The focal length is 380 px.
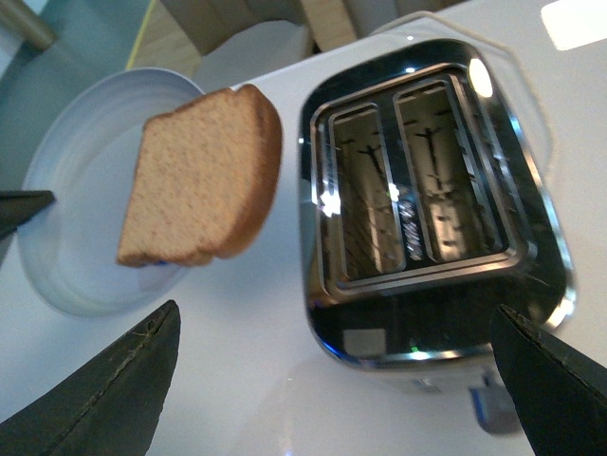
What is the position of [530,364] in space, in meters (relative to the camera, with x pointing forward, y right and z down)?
(0.084, 0.051, 0.030)

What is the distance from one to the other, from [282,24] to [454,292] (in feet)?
4.335

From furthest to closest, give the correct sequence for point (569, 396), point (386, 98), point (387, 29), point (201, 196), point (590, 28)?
point (387, 29) → point (590, 28) → point (386, 98) → point (201, 196) → point (569, 396)

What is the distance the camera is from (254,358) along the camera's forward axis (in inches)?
17.71

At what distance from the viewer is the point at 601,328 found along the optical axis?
1.073 ft

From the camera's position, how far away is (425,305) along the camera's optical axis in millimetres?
210

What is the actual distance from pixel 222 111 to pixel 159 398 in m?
0.193

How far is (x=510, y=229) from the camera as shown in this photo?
0.212m

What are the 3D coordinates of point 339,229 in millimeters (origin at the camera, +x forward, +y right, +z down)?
(262, 25, -2)

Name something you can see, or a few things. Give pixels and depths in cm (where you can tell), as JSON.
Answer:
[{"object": "plate", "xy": [70, 185], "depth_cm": 34.1}, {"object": "toaster", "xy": [427, 200]}, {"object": "bread", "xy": [204, 175], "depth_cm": 23.5}]

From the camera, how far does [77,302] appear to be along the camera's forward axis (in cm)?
28.8

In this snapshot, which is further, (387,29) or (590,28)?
(387,29)

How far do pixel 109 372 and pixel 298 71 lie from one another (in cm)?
65.9

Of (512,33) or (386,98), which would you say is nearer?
(386,98)

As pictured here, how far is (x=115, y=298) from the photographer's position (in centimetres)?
28.1

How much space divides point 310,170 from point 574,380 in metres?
0.238

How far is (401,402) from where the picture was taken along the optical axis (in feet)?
1.196

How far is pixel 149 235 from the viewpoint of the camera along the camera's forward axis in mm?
254
